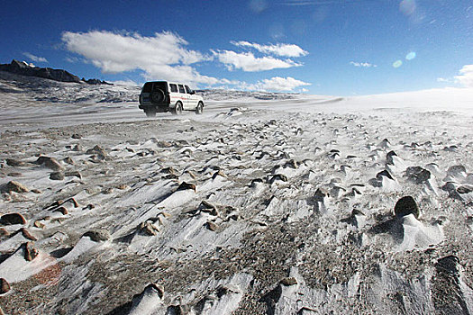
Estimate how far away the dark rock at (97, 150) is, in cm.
377.0
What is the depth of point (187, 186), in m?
2.475
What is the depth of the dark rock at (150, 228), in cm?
179.0
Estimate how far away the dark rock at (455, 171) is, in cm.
274.8
